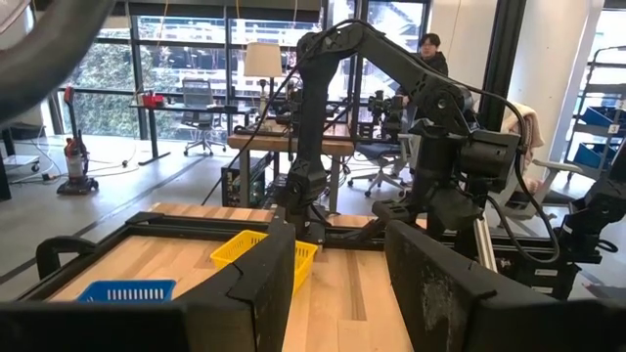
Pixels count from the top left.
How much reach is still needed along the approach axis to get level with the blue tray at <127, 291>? 256 mm
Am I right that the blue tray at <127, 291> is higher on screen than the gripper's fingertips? Nope
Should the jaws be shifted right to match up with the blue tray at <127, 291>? Nope
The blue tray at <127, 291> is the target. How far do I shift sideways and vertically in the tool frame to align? 269 mm to the left and 238 mm down
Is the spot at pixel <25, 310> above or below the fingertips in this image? Below
